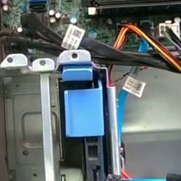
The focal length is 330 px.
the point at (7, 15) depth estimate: 31.5 centimetres.
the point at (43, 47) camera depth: 26.2 centimetres.
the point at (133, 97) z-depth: 33.7 centimetres.
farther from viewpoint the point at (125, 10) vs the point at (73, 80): The point at (125, 10).
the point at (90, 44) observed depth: 25.0 centimetres.
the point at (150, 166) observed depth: 34.0 centimetres.
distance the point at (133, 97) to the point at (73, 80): 16.5 centimetres.
